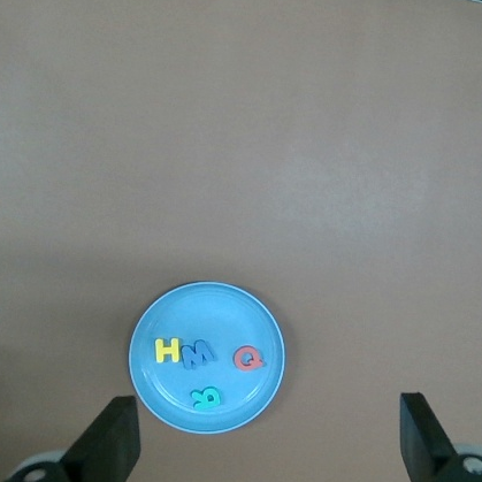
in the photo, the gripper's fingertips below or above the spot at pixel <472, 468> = above
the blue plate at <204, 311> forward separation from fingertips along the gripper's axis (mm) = 414
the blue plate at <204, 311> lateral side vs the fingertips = left
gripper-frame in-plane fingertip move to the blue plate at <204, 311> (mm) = 110 left, then 85 down
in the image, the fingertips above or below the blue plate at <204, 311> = below
